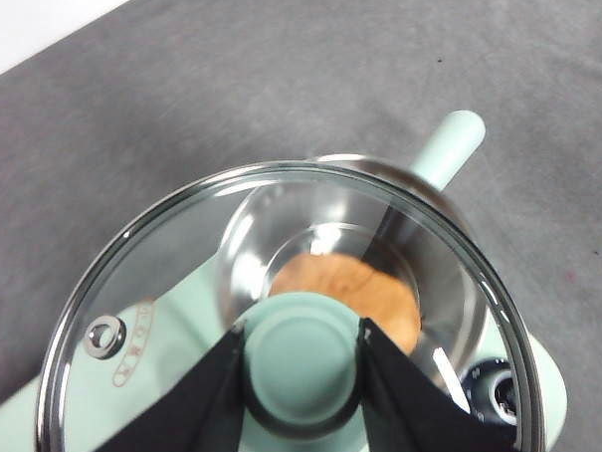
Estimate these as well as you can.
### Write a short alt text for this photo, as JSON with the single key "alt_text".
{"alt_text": "A clear lid held by its mint green knob above a small metal pot on a grey surface"}

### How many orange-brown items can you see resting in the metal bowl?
There is one.

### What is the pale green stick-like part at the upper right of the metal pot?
It is the pot's handle.

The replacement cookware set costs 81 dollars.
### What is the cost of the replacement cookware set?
81 dollars

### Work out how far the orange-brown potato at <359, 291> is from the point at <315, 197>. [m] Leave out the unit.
0.040

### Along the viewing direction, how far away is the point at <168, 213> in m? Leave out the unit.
0.160

